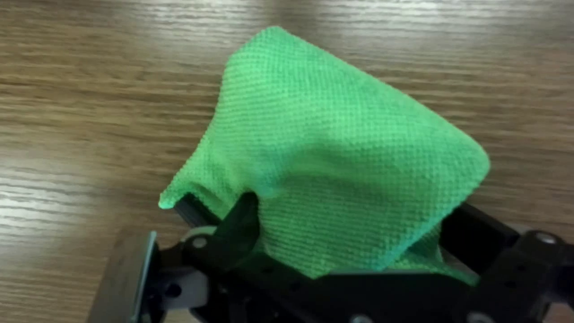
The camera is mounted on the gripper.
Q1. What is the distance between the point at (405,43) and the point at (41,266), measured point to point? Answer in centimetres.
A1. ~21.2 cm

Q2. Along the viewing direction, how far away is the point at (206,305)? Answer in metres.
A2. ~0.114 m

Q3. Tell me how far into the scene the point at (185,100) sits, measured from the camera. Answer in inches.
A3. ~6.0 in

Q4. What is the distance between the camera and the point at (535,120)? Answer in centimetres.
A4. ~15.0 cm

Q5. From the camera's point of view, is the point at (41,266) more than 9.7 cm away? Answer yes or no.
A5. Yes

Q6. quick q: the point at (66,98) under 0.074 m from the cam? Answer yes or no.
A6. No

